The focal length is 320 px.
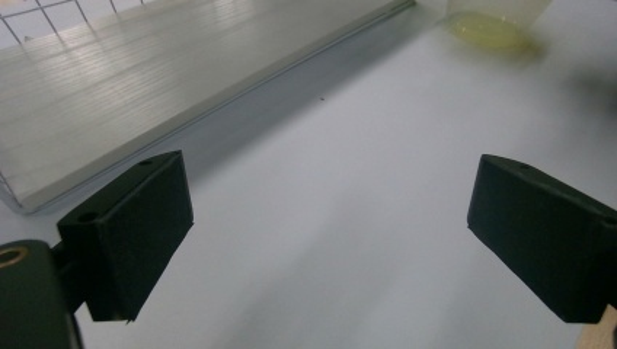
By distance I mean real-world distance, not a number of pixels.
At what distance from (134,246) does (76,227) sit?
0.042 feet

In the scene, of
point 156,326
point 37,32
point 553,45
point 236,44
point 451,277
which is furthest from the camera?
point 553,45

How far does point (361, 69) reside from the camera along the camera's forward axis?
0.880ft

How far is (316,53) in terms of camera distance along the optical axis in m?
0.27

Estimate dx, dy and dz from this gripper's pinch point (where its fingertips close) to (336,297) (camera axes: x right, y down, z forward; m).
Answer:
(0.004, 0.057, 0.040)

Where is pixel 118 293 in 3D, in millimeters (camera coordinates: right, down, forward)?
(-39, 24, 64)

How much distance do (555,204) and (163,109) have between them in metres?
0.21

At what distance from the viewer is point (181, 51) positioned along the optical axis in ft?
0.80

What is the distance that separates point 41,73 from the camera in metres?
0.22

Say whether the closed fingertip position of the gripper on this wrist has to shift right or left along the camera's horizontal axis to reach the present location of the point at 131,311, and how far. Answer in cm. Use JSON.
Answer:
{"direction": "left", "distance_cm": 4.8}

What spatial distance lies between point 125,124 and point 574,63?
0.38m

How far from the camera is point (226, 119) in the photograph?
222 millimetres

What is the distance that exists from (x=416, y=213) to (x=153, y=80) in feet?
0.65

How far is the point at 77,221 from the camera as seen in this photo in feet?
0.20

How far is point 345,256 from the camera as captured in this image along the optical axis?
165mm

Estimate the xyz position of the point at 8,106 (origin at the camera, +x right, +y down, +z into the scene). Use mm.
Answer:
(-190, -43, 199)

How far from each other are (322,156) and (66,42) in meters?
0.22

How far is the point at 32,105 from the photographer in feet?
0.66

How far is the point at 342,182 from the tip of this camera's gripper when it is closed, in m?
0.08

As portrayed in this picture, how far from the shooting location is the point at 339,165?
0.20 m

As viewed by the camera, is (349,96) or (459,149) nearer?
(459,149)

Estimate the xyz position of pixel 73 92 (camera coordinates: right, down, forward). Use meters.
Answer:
(-0.158, -0.055, 0.210)

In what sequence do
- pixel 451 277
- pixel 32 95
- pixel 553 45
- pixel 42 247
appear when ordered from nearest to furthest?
pixel 42 247, pixel 451 277, pixel 32 95, pixel 553 45

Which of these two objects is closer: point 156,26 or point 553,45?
point 156,26

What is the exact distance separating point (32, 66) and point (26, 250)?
0.778 ft

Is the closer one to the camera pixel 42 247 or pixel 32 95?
pixel 42 247

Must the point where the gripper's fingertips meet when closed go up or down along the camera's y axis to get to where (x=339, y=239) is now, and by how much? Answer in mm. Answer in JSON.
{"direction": "down", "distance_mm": 33}
